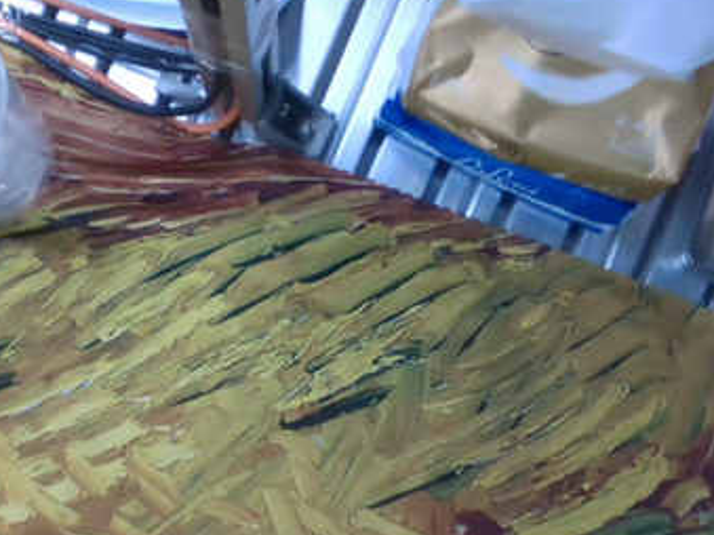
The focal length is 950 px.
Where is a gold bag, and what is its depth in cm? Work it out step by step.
Position in the image: (613, 144)
Endpoints: (415, 67), (698, 135)
Apparent size = sqrt((698 - 415)^2 + (135 - 67)^2) = 291 px
Physical size: about 13.1 cm
Depth = focal length * physical size / apparent size = 950 * 13.1 / 291 = 42.8 cm
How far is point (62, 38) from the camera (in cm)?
53.5
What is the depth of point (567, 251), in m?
0.518
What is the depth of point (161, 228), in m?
0.526
